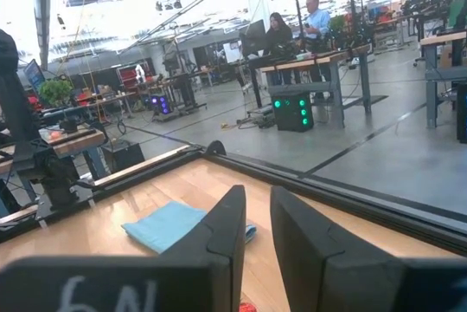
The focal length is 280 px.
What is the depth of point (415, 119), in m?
3.028
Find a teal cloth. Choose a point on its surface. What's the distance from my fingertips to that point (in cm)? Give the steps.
Where the fingertips would meet: pixel (260, 202), depth ≈ 10.9 cm
Teal cloth: pixel (160, 229), depth ≈ 47.6 cm
Forward = object depth − fingertip depth = 47.6 − 10.9 = 36.7 cm
Right of the fingertips ≈ -13.4 cm
Down from the fingertips ≈ 10.8 cm
Total distance = √(forward² + right² + down²) = √(36.7² + (-13.4)² + 10.8²) = 40.5 cm
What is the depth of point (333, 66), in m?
3.206
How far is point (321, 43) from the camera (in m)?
3.350
